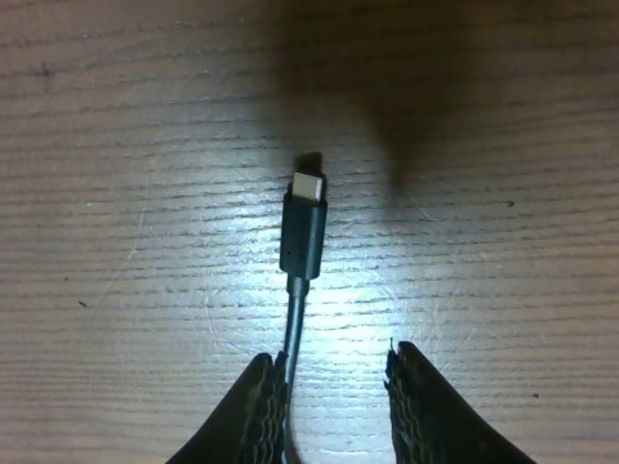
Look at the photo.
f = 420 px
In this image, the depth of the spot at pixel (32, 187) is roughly 12 cm.
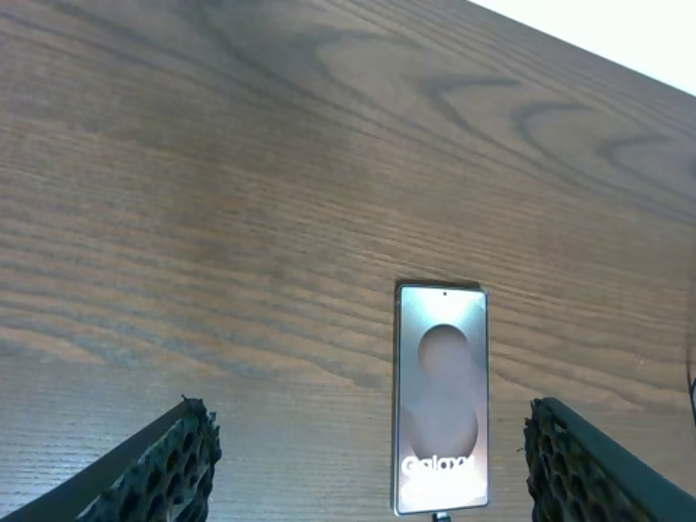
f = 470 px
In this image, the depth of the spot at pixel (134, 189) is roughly 31 cm.
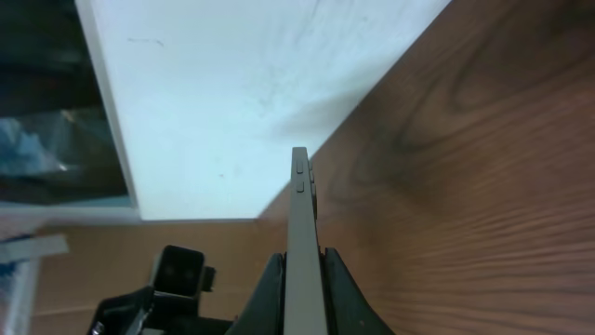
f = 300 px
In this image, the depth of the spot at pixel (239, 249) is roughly 96 cm.
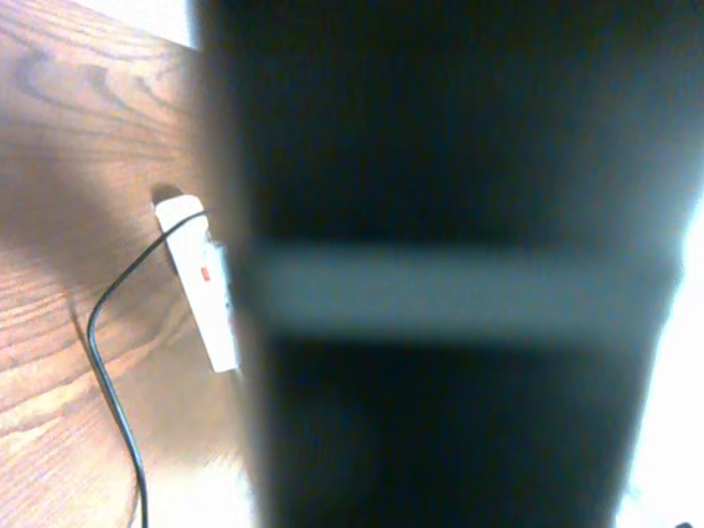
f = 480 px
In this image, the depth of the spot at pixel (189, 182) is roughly 62 cm.
